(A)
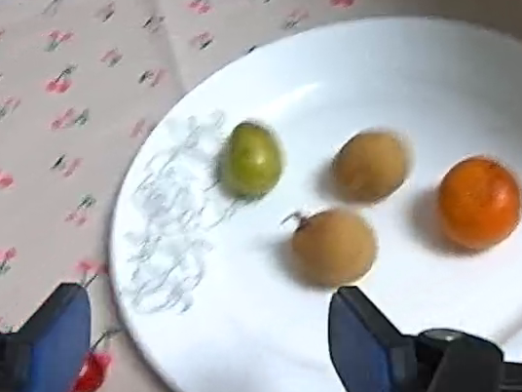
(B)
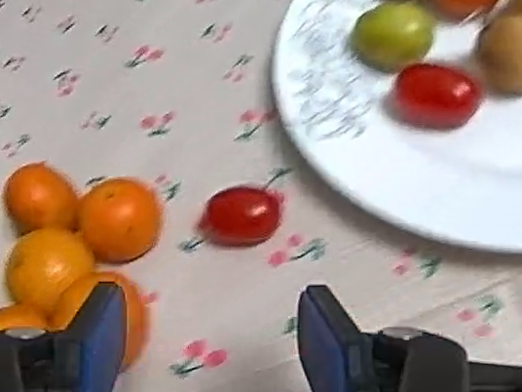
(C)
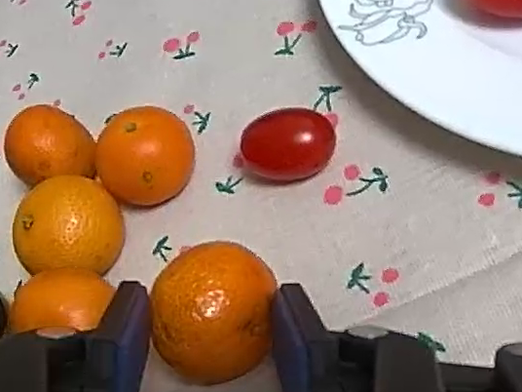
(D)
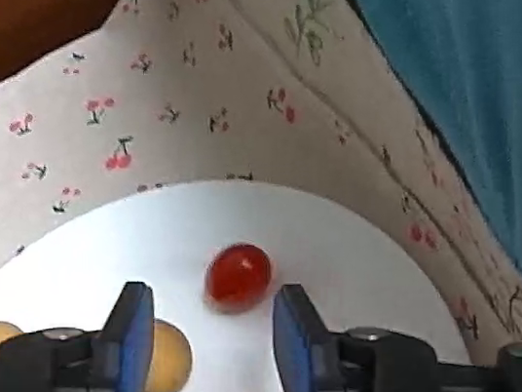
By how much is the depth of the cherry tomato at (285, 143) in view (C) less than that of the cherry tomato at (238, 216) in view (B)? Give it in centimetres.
4.4
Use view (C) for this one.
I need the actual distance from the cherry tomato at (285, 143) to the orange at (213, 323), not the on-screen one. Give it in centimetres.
6.4
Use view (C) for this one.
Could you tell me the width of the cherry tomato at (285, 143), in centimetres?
2.7
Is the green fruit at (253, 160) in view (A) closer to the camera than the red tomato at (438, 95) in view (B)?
No.
